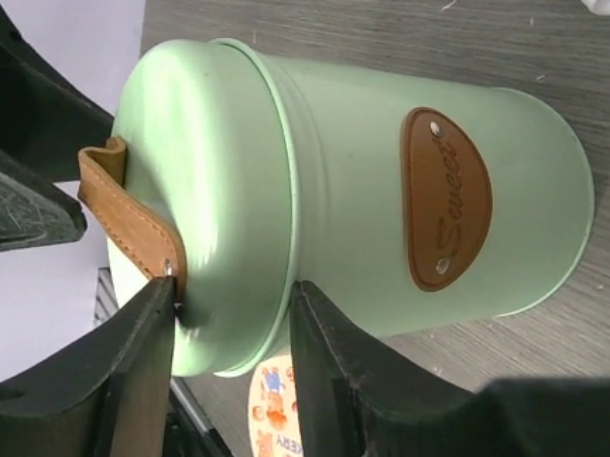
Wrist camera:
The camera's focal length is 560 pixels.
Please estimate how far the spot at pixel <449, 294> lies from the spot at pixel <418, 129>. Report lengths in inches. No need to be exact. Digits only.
2
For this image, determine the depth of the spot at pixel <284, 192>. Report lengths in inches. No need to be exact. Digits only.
6
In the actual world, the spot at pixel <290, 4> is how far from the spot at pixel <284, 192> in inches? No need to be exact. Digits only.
11
